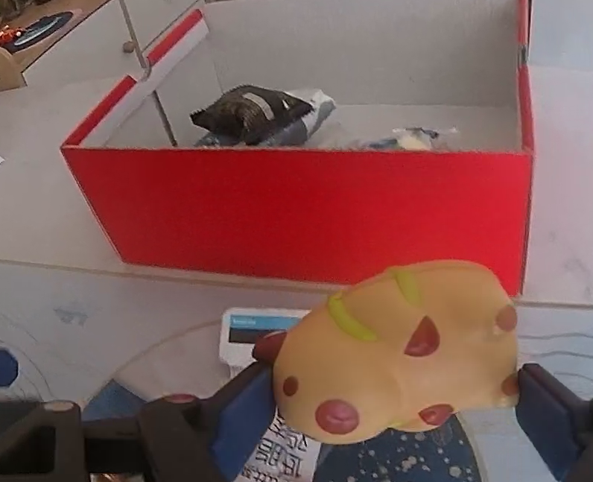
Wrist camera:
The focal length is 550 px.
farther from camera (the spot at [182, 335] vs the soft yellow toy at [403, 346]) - The spot at [182, 335].
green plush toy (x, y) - Not visible.
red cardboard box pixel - [321, 212]
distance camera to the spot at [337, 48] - 449 mm.
